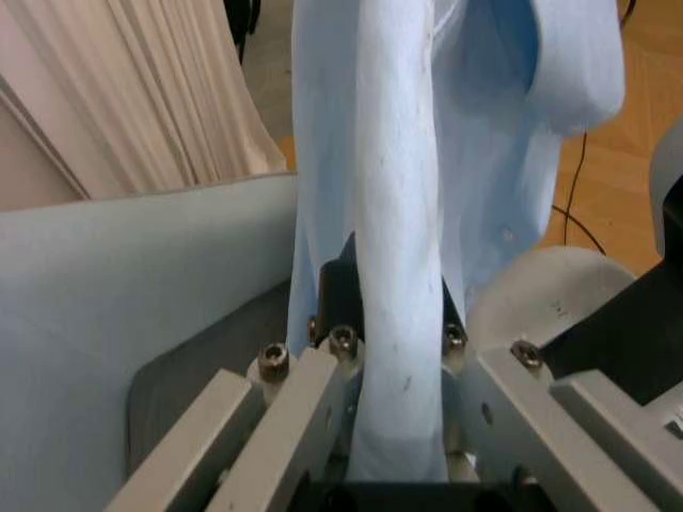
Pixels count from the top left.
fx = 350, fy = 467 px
Would you say the spot at <120, 154> lies more than 70 centimetres from where the camera is?
Answer: Yes.
Which one is farther, camera-wise: the spot at <610, 143> or the spot at <108, 403>?
Answer: The spot at <610, 143>.
which of the spot at <192, 339> and the spot at <148, 112> does the camera see from farther away
Answer: The spot at <148, 112>.
